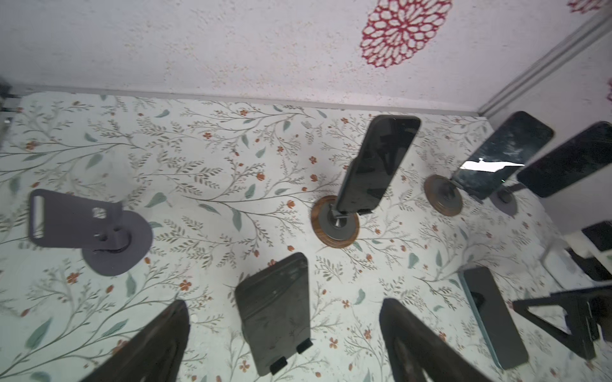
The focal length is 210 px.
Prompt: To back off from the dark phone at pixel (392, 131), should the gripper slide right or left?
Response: Left.

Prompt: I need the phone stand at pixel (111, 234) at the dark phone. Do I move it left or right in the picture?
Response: Right.

